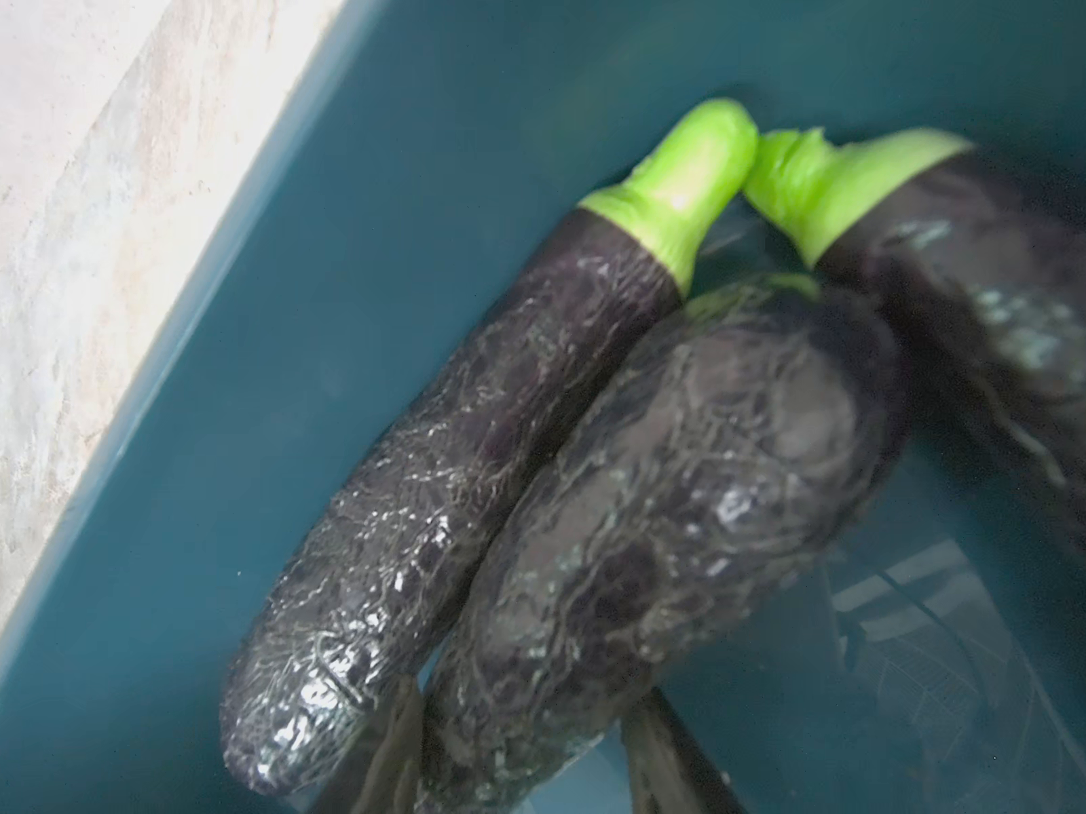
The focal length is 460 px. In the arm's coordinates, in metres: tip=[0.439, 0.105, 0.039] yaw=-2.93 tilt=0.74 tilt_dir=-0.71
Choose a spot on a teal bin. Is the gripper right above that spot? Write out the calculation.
Teal bin: at (938, 680)
Going straight down, the gripper lands at: (524, 692)
Offset right in the picture: about 0.073 m
Offset up in the picture: about 0.007 m
Picture right, in the arm's axes = (cos(yaw), sin(yaw)) = (cos(-2.93), sin(-2.93)) = (-0.978, -0.210)
Picture up, in the arm's axes = (-sin(yaw), cos(yaw)) = (0.210, -0.978)
Move = offset right * picture right + offset up * picture up = 0.073 * (-0.978, -0.210) + 0.007 * (0.210, -0.978) = (-0.070, -0.022) m
New position = tip + move = (0.439, 0.105) + (-0.070, -0.022) = (0.369, 0.083) m
Distance to move = sqrt((-0.070)^2 + (-0.022)^2) = 0.073 m
Lined up (within 0.02 m)? 0.073 >= 0.02, so no
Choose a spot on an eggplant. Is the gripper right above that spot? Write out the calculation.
Eggplant: at (368, 595)
Going straight down, the gripper lands at: (524, 692)
Offset right in the picture: about -0.030 m
Offset up in the picture: about 0.017 m
Picture right, in the arm's axes = (cos(yaw), sin(yaw)) = (cos(-2.93), sin(-2.93)) = (-0.978, -0.210)
Picture up, in the arm's axes = (-sin(yaw), cos(yaw)) = (0.210, -0.978)
Move = offset right * picture right + offset up * picture up = -0.030 * (-0.978, -0.210) + 0.017 * (0.210, -0.978) = (0.033, -0.010) m
New position = tip + move = (0.439, 0.105) + (0.033, -0.010) = (0.472, 0.095) m
Distance to move = sqrt(0.033^2 + (-0.010)^2) = 0.034 m
Lined up (within 0.02 m)? 0.034 >= 0.02, so no
